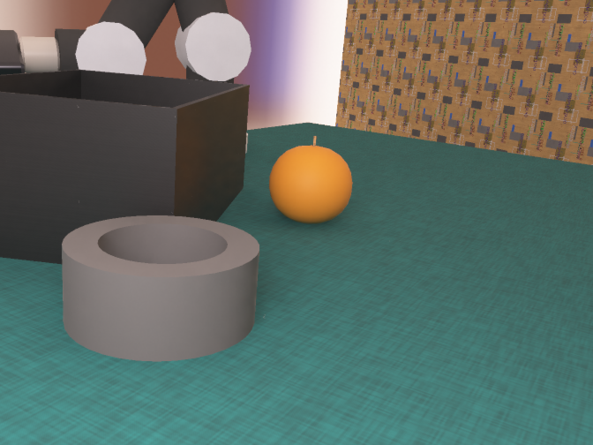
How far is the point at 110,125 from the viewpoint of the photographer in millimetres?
421

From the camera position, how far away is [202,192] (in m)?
0.517

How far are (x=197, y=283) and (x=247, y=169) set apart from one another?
0.526 meters

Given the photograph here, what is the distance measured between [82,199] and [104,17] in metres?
0.507

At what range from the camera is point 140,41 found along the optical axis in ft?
2.784

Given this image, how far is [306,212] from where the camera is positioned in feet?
1.902

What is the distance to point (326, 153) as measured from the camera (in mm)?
585

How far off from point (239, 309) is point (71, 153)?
0.574 feet

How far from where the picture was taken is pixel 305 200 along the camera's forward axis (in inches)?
22.54

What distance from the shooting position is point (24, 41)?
0.821m

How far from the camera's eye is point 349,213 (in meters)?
0.663

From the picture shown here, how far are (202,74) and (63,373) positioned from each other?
2.033ft

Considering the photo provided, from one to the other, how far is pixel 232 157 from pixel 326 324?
0.295 m

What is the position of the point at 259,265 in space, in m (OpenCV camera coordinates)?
(-0.029, 0.033, 0.485)

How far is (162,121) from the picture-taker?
1.368 ft

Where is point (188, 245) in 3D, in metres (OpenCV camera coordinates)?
(-0.072, 0.015, 0.410)

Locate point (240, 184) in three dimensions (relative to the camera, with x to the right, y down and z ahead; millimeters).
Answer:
(-64, -44, 711)

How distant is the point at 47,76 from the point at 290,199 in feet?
0.937
